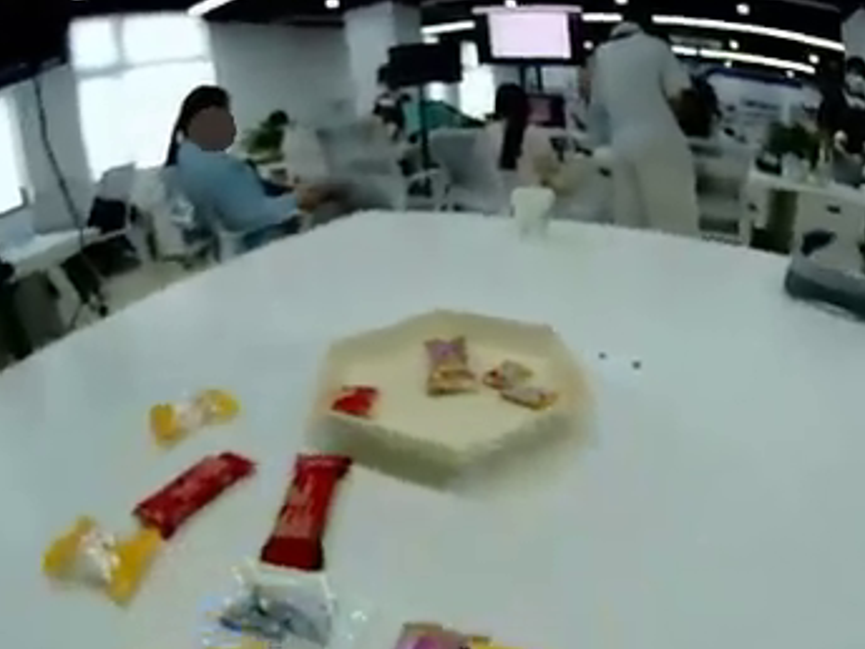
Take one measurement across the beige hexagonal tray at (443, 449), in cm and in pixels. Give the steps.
Real span ≈ 19.4 cm
Edges: (318, 398), (587, 398)
Span in pixels = 587 - 318 = 269 px
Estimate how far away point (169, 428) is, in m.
0.401
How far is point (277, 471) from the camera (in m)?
0.358
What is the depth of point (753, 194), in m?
2.113
